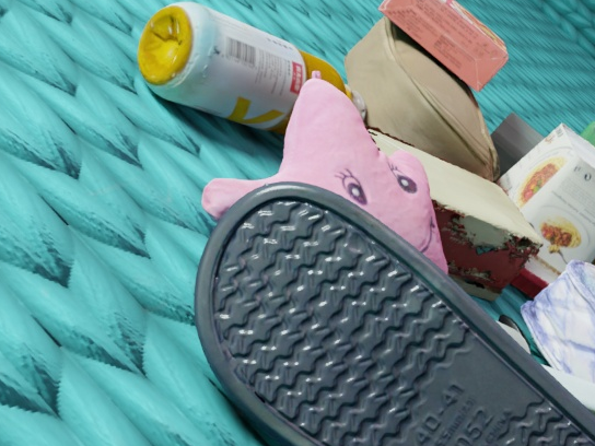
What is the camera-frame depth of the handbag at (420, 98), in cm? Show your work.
Opposite edges: (347, 53), (495, 177)
Actual size parallel to the image plane ≈ 17.3 cm
Apparent size = √((495 - 347)² + (177 - 53)²) = 193 px
Focal length ≈ 1000 px
Distance = focal length · actual size / apparent size = 1000 · 17.3 / 193 = 89.6 cm
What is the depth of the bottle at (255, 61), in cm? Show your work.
Opposite edges: (153, 14), (347, 94)
Actual size parallel to the image plane ≈ 15.3 cm
Apparent size = √((347 - 153)² + (94 - 14)²) = 210 px
Distance = focal length · actual size / apparent size = 1000 · 15.3 / 210 = 72.9 cm
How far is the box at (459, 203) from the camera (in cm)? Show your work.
Opposite edges: (372, 130), (500, 293)
Actual size parallel to the image plane ≈ 15.7 cm
Apparent size = √((500 - 372)² + (293 - 130)²) = 207 px
Distance = focal length · actual size / apparent size = 1000 · 15.7 / 207 = 75.8 cm
